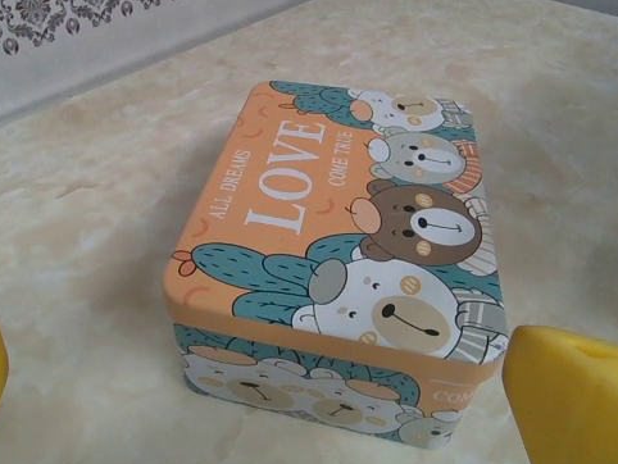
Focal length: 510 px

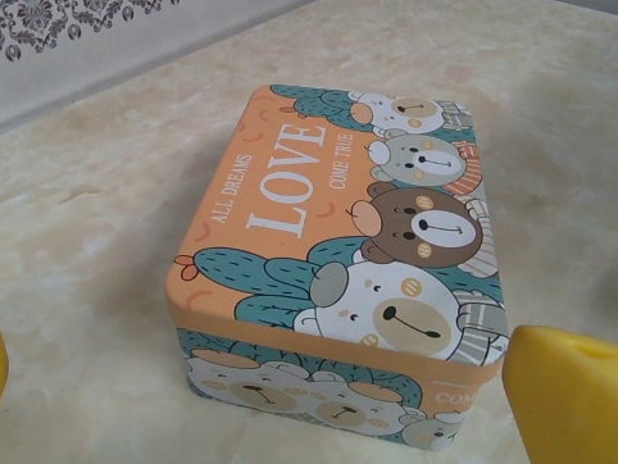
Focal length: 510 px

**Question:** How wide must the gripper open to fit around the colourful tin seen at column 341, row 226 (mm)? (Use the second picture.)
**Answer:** 128

